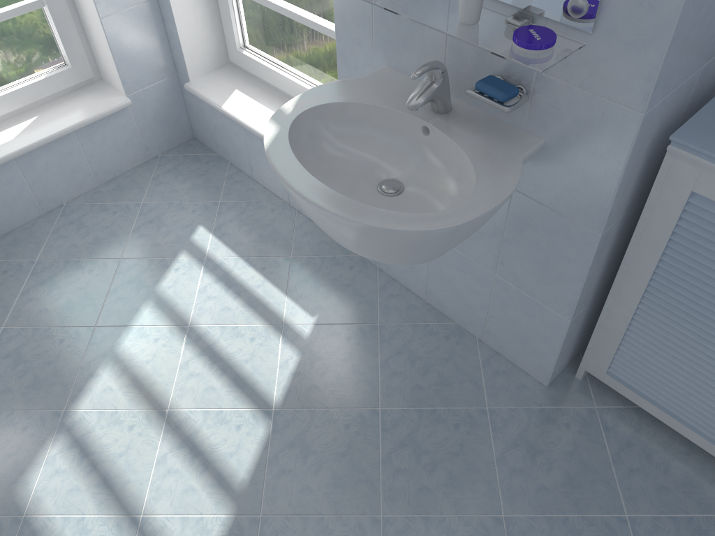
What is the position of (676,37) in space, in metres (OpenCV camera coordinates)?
(0.58, -0.42, 1.13)

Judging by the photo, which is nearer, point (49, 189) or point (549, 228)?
point (549, 228)

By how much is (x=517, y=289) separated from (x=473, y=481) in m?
0.56

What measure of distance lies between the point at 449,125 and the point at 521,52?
32cm

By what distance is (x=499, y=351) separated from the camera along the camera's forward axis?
2.05 m

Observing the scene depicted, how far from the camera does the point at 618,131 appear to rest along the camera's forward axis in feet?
4.24

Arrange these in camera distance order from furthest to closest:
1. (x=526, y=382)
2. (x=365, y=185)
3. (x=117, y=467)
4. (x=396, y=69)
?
1. (x=526, y=382)
2. (x=117, y=467)
3. (x=396, y=69)
4. (x=365, y=185)

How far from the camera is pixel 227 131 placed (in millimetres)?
2655

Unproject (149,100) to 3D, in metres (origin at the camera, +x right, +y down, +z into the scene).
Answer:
(-0.90, -0.73, 2.68)

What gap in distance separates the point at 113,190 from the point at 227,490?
59.7 inches

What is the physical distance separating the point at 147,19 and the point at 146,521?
1.89 m

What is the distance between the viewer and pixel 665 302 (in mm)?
1573

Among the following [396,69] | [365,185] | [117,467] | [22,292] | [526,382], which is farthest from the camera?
[22,292]

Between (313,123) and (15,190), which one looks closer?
(313,123)

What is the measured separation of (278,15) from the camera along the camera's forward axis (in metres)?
2.30

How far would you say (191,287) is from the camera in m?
2.30

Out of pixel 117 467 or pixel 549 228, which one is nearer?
pixel 549 228

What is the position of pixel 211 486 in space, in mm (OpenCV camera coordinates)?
(-417, 625, 1774)

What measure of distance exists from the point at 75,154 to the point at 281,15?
1044mm

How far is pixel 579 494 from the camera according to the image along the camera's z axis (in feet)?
5.66

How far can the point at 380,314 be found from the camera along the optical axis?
219cm

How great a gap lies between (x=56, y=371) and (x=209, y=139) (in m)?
1.26

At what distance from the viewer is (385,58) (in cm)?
169
